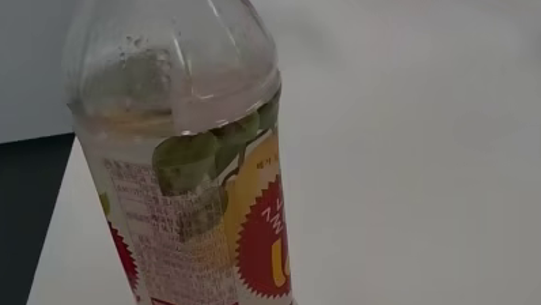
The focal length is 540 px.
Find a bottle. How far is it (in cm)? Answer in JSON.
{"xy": [174, 98], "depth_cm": 13.8}
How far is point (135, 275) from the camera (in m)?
0.184
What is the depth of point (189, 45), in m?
0.137
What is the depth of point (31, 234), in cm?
157.7
